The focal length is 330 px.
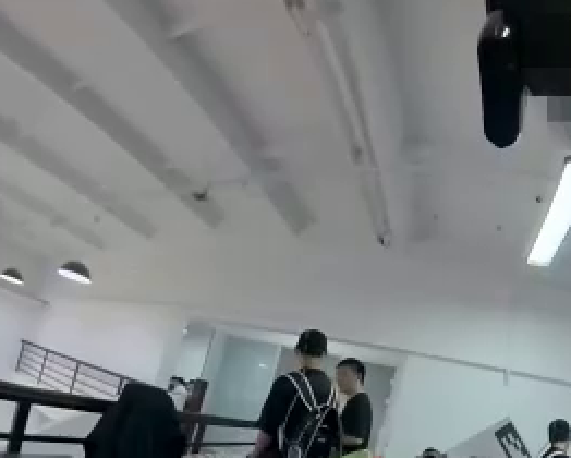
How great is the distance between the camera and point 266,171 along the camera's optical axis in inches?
148.83

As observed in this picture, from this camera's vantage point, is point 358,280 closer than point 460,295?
No

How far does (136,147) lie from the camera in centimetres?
395.2

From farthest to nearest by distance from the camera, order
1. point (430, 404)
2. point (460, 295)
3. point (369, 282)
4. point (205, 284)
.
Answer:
point (205, 284) > point (369, 282) > point (460, 295) > point (430, 404)

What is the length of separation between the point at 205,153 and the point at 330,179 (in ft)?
4.71

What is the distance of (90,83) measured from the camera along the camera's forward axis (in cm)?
325.0

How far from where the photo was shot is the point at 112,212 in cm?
496.8

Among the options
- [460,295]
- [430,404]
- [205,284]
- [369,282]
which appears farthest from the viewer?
[205,284]

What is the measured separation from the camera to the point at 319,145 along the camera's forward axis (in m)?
3.35

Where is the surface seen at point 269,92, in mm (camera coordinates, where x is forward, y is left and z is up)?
(2981, 122, 1183)

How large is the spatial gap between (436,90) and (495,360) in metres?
2.48

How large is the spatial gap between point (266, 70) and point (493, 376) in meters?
3.42

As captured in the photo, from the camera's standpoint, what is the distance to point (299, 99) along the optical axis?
295.7cm

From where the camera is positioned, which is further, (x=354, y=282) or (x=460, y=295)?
(x=354, y=282)

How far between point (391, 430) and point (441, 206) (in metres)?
2.34

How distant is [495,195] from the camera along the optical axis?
9.579 feet

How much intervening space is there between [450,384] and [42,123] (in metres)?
5.56

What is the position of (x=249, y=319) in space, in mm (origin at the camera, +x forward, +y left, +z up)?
(4430, 490, -1225)

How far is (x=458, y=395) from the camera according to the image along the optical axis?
284.8 centimetres

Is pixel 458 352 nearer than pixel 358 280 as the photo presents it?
Yes

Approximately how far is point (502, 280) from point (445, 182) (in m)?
1.28

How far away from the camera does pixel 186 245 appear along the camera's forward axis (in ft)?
18.65

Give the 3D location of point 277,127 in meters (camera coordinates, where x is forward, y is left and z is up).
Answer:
(3.301, 0.062, 0.966)
